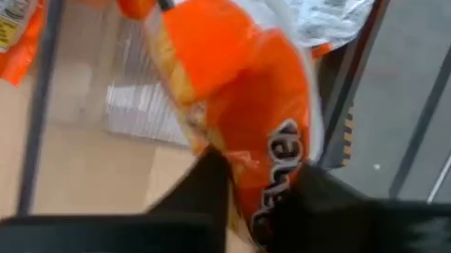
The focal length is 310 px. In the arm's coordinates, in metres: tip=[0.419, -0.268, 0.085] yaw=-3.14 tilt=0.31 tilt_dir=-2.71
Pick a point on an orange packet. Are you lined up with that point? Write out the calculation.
Orange packet: at (234, 94)
Where the gripper would land: (181, 100)
Gap right in the picture ≈ -0.011 m (measured parallel to the ground, though from here the point appears right of the landing spot)
Gap up in the picture ≈ 0.028 m
Picture right, in the arm's axes = (cos(yaw), sin(yaw)) = (cos(-3.14), sin(-3.14)) = (-1.000, -0.002)
Picture up, in the arm's axes = (-sin(yaw), cos(yaw)) = (0.002, -1.000)
Move = gap right × picture right + gap up × picture up = -0.011 × (-1.000, -0.002) + 0.028 × (0.002, -1.000) = (0.011, -0.028) m
Goal = tip + move = (0.419, -0.268) + (0.011, -0.028) = (0.430, -0.296) m
Length of the move = √(0.011² + (-0.028)²) = 0.030 m
Lined up (within 0.02 m)? 0.030 ≥ 0.02, so no
